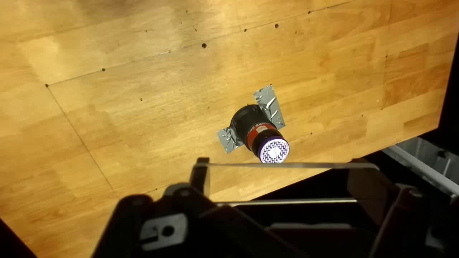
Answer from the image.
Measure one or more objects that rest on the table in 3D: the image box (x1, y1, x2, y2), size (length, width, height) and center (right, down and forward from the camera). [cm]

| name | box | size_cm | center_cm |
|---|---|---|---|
| black cylindrical container | [231, 105, 289, 163] | [8.2, 7.4, 13.0] | [6.1, 1.0, 58.0] |

